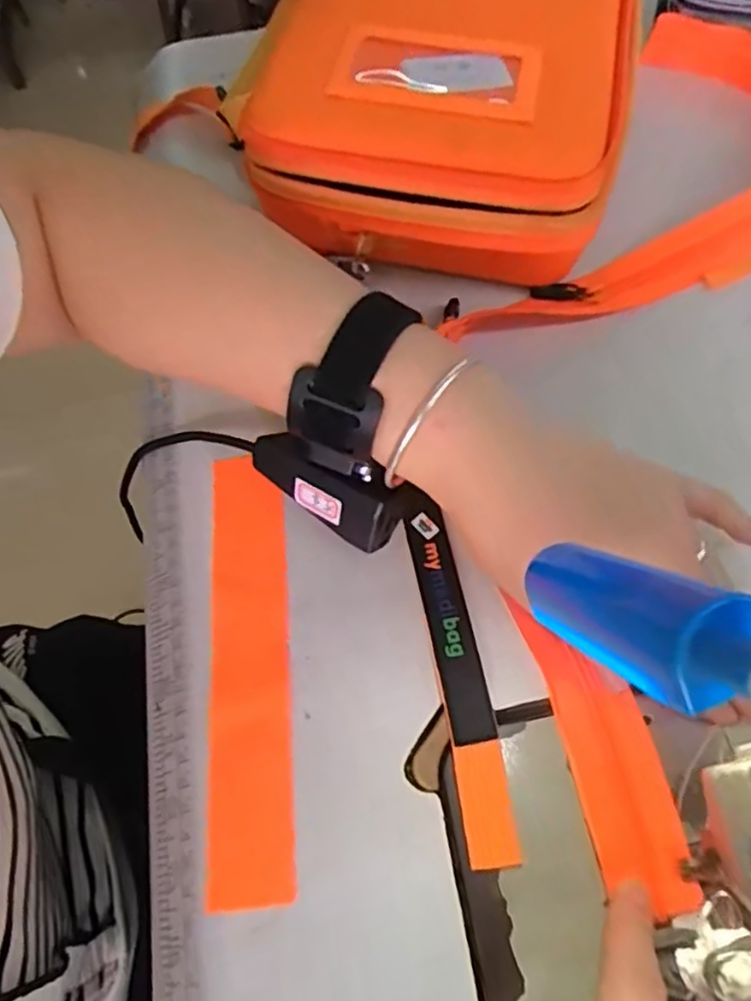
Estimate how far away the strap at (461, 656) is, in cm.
27.9
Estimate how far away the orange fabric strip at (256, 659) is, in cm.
29.2
